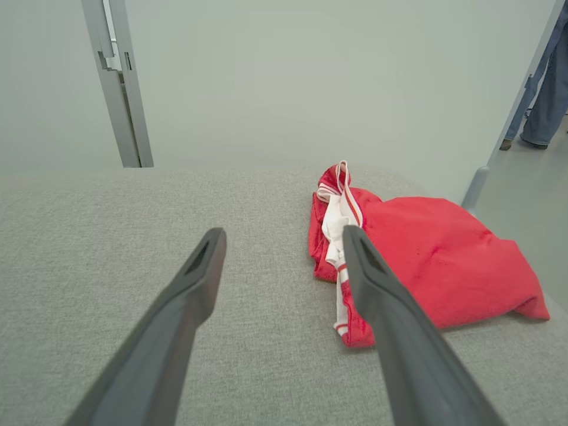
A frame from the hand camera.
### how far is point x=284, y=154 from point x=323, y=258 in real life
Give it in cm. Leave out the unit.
55.3

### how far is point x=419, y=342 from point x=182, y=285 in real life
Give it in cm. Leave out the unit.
6.0

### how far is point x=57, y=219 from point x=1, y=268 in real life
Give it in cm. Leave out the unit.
7.5

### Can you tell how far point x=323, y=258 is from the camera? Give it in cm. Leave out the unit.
26.5

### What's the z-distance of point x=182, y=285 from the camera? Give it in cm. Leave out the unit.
7.9

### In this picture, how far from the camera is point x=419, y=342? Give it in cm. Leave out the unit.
6.7

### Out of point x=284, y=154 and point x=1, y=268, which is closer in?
point x=1, y=268

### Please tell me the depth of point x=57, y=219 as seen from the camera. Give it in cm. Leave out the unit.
29.9

